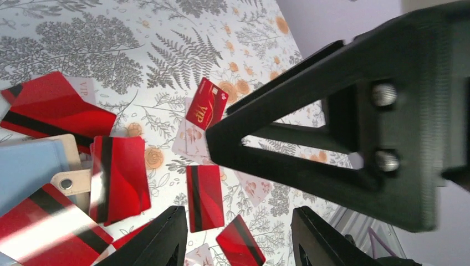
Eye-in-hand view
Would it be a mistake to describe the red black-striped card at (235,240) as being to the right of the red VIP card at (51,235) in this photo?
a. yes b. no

b.

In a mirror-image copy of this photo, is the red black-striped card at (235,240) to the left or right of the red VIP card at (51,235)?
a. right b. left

b.

